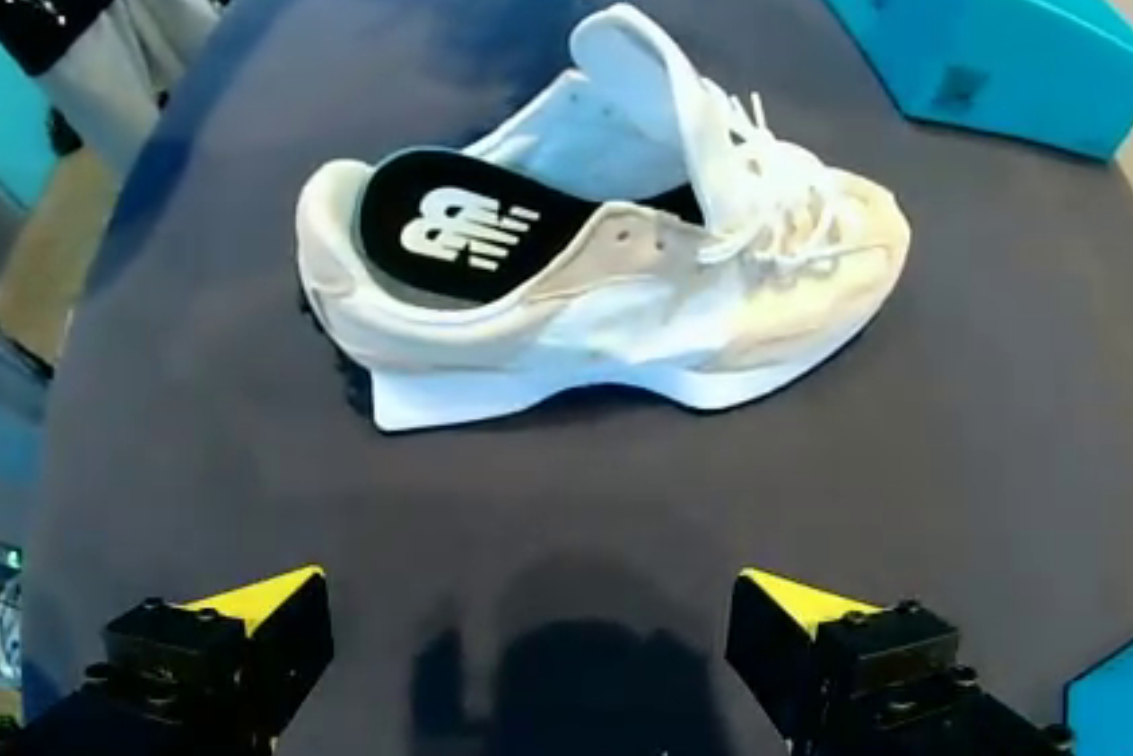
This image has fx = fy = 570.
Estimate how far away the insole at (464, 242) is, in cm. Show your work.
True size ~ 5.7 cm
Edge pixels: (446, 294), (493, 165)
Apparent size = sqrt((493 - 446)**2 + (294 - 165)**2) = 137 px
Depth = focal length * true size / apparent size = 570 * 5.7 / 137 = 23.7 cm
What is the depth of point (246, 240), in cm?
32.9
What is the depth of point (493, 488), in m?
0.254
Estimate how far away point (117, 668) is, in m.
0.052
